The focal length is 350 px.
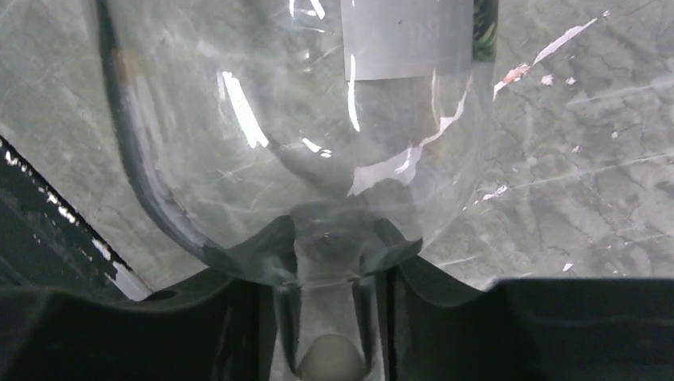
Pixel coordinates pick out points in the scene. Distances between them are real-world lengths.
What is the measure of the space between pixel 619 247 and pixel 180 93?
194 millimetres

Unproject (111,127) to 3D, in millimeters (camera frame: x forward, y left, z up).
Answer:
(148, 95, 27)

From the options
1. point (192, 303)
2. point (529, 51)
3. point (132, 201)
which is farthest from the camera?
point (132, 201)

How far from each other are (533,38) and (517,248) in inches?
3.35

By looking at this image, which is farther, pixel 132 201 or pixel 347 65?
pixel 132 201

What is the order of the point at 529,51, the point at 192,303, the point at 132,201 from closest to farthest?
the point at 192,303 < the point at 529,51 < the point at 132,201

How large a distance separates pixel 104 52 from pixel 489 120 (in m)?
0.156

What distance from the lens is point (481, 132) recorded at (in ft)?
0.449

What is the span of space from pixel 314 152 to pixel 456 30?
7.0cm

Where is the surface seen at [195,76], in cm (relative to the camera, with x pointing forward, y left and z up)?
(13.6, 5.5, 4.4)

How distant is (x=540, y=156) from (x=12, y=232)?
237 millimetres

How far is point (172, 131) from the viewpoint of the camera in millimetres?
142

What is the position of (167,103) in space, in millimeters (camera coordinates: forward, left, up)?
(139, 68, 35)

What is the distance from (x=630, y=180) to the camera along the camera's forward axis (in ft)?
0.454

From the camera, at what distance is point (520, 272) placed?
0.153 m

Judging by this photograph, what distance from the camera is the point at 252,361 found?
0.086 m

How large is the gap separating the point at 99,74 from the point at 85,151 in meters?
0.034

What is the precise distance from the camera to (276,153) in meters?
0.141

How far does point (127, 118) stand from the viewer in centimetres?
14.5

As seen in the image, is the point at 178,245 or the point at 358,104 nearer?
the point at 358,104

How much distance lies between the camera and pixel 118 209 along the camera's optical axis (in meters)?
0.158

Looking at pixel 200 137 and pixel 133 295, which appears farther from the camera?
pixel 133 295

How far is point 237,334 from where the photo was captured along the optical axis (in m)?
0.075
